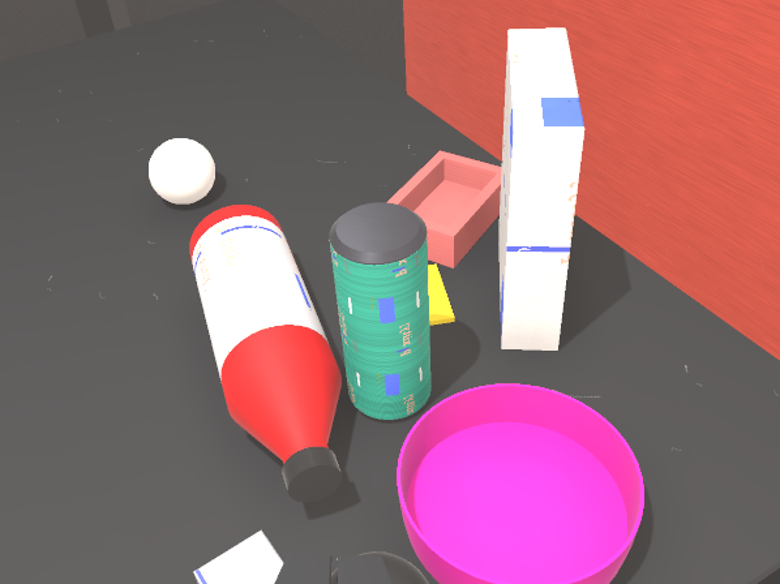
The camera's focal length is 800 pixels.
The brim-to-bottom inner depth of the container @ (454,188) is 0.8 in.
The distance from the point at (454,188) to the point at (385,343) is 10.1 in.
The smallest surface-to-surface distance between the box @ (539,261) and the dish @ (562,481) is 2.4 in.
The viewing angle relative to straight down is 49 deg.
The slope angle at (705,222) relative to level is 90 deg.
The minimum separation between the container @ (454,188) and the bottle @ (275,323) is 3.0 in.
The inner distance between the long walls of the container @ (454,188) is 1.9 in.
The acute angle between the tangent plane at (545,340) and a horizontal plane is 90 deg.
